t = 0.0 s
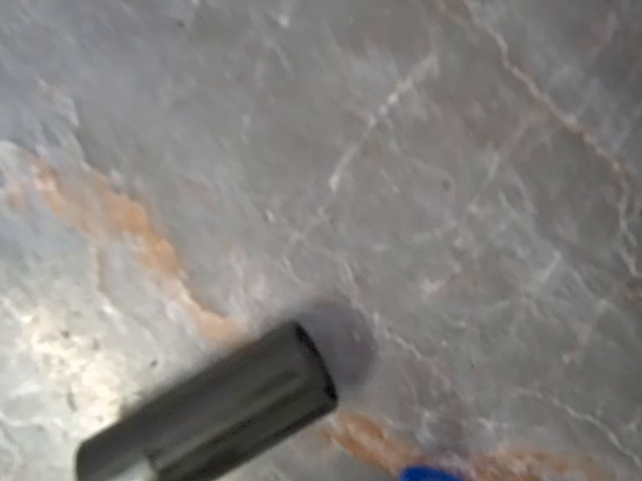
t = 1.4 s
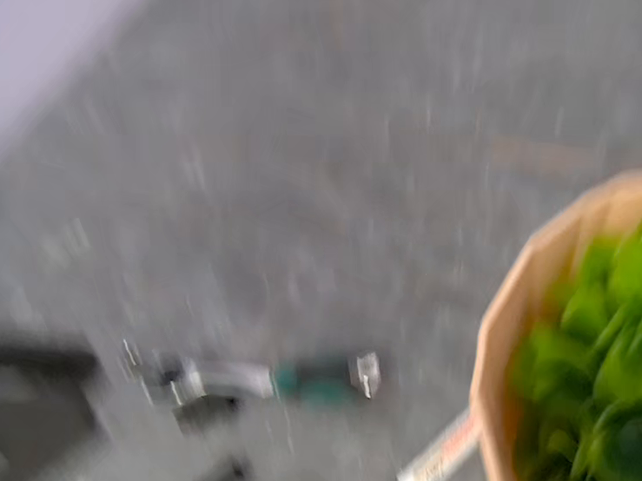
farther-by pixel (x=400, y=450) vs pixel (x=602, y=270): 9.5 centimetres
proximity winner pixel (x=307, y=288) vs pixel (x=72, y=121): Pixel (x=307, y=288)
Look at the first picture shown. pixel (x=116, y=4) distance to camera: 8.6 centimetres
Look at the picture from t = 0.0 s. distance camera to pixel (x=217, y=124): 8.5 centimetres
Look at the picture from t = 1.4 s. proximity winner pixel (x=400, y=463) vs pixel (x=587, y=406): Pixel (x=587, y=406)
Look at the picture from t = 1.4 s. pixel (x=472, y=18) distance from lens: 43.7 centimetres
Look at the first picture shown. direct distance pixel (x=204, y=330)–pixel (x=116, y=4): 4.2 centimetres
